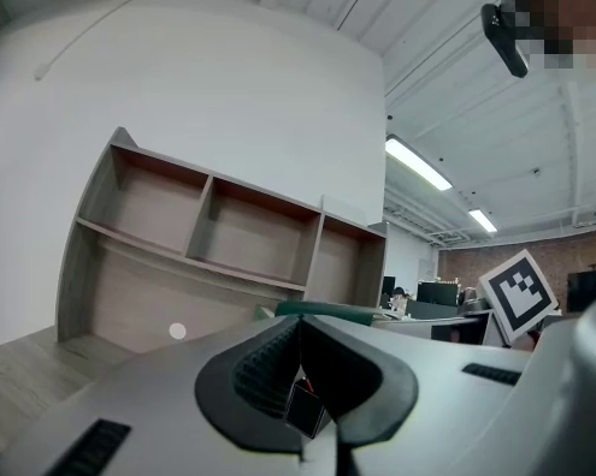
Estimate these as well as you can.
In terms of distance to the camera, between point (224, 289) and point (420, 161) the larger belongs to point (420, 161).
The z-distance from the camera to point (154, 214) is 44.9 cm.
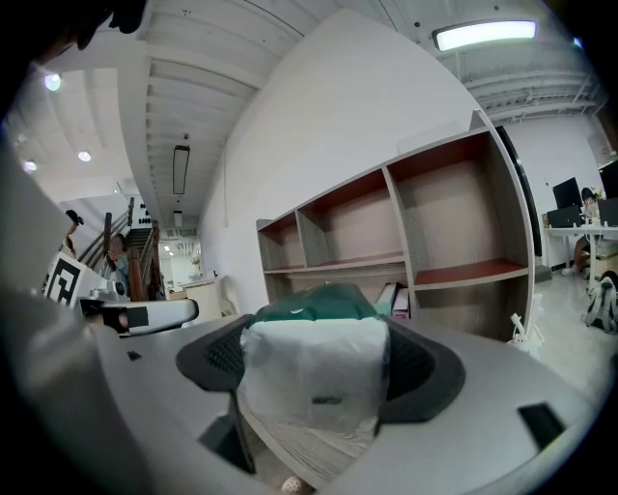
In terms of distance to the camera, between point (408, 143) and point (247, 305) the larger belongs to point (247, 305).
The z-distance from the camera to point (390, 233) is 41.2 cm.
